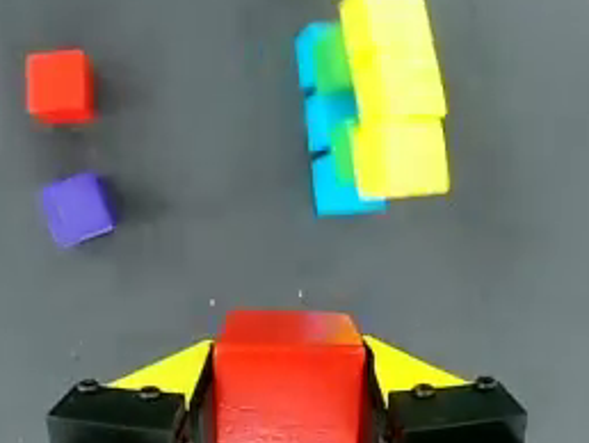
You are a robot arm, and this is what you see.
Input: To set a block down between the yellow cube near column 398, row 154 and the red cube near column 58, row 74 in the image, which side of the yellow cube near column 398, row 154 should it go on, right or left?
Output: Left
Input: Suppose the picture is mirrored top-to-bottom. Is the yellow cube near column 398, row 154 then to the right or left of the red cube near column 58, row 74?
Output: Right
